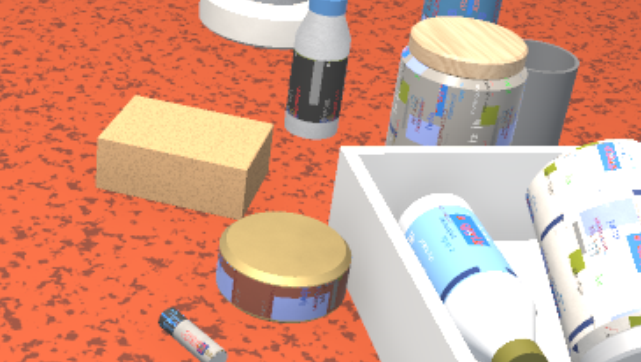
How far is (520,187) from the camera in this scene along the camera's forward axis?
32.32 inches

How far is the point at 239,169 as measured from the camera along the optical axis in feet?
2.638

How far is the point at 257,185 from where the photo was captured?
0.855 m

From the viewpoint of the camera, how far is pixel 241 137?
0.843 metres

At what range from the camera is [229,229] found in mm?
745

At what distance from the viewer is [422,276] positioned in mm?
653

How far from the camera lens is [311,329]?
72.2 cm

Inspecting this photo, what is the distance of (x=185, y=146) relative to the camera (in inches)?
32.28
